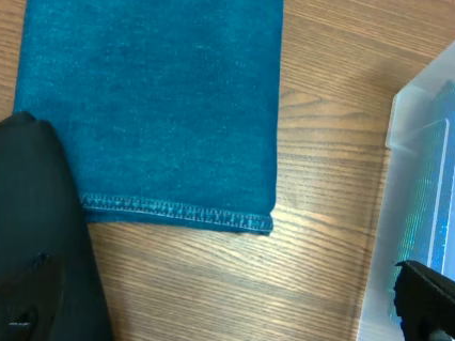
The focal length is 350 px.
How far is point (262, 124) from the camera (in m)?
0.295
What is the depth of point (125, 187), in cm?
26.8
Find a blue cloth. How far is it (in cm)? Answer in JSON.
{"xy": [152, 52], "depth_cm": 29.3}
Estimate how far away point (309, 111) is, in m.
0.359
